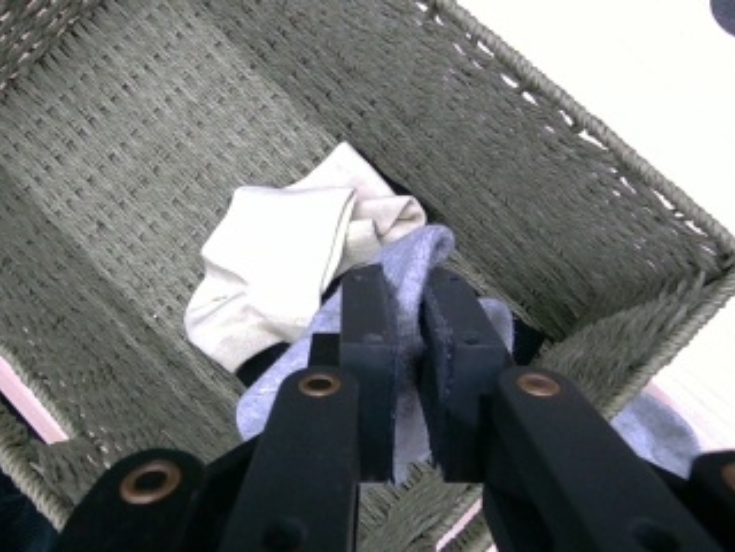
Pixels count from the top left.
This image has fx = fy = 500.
[request] How far is the surface at 79,210 from where the picture was taken?
[reply] About 12.6 in.
[request] Give me the depth of the green woven basket at 79,173.
[reply] About 12.7 in.
[request] If I'm looking through this camera, how far away is the surface at 520,309?
[reply] About 11.9 in.
[request] How far is it from the cream cloth at 272,256 over to the green woven basket at 79,173?
[reply] About 6.1 in.
